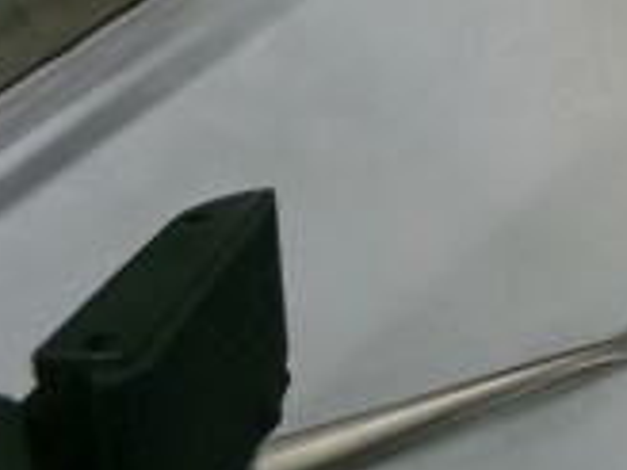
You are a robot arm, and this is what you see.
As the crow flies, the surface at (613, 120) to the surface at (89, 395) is 15 cm.
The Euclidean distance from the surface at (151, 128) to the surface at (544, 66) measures 9 cm.
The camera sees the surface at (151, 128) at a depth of 20 cm.
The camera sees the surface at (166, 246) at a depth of 9 cm.
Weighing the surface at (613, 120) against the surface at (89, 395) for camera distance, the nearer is the surface at (89, 395).
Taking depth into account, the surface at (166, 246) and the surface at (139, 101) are 12 cm apart.
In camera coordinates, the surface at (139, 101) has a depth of 20 cm.
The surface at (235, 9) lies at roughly 21 cm from the camera.
